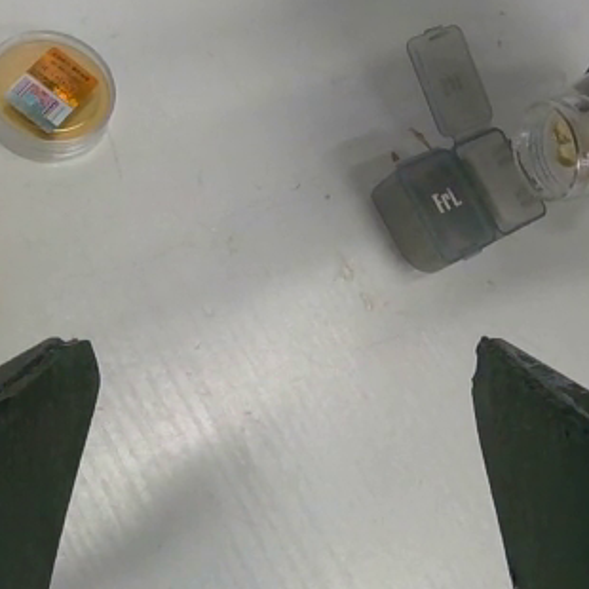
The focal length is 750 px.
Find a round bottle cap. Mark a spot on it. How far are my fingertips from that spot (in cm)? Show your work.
Where the fingertips would meet: at (278, 356), depth ~ 14.9 cm
Round bottle cap: at (46, 86), depth ~ 22.6 cm
Forward = object depth - fingertip depth = 22.6 - 14.9 = 7.7 cm
Right of the fingertips ~ -7.1 cm
Down from the fingertips ~ -7.3 cm
Straight-line distance = sqrt(forward**2 + right**2 + down**2) = sqrt(7.7**2 + (-7.1)**2 + (-7.3)**2) = 12.8 cm
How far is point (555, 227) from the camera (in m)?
0.305
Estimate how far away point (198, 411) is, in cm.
22.9
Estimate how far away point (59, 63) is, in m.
0.231
